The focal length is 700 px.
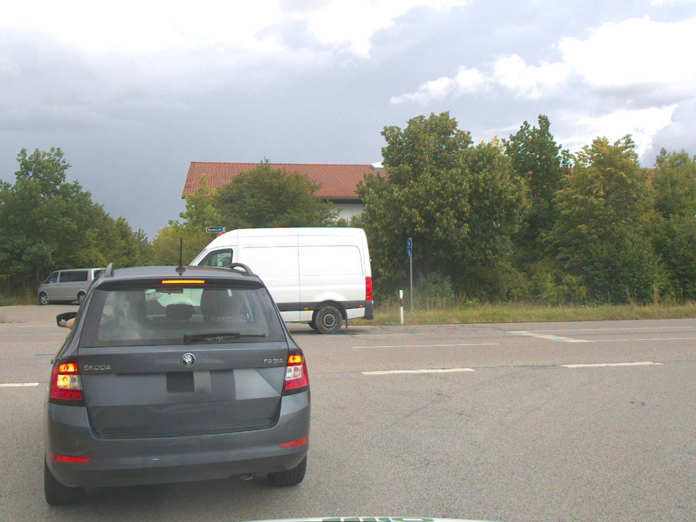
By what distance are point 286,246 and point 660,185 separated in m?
26.7

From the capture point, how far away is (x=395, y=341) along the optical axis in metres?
15.3

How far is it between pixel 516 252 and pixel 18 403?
33.2 m

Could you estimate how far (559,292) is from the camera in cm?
3114

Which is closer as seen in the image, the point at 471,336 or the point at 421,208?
the point at 471,336

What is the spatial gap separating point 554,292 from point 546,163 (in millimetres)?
9441

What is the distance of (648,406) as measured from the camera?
742cm

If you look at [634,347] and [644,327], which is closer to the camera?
[634,347]

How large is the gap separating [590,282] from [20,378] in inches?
1042

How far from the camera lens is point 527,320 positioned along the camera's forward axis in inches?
872

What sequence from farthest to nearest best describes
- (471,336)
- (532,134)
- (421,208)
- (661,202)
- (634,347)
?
(532,134), (661,202), (421,208), (471,336), (634,347)

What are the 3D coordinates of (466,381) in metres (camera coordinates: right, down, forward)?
(1.51, 1.48, 9.03)

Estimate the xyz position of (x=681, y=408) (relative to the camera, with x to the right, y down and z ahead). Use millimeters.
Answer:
(3487, 1468, 7382)

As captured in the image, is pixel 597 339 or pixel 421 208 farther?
pixel 421 208

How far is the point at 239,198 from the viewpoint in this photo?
121 feet

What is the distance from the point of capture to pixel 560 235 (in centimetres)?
3681

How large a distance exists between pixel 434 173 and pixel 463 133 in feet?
8.71

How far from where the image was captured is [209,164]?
5766 cm

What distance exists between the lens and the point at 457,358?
11671 millimetres

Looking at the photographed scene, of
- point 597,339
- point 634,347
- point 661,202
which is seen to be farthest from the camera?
point 661,202

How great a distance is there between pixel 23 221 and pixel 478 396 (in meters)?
39.7

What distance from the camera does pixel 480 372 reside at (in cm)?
984

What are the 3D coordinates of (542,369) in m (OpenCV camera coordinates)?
(2.80, 1.49, 10.15)
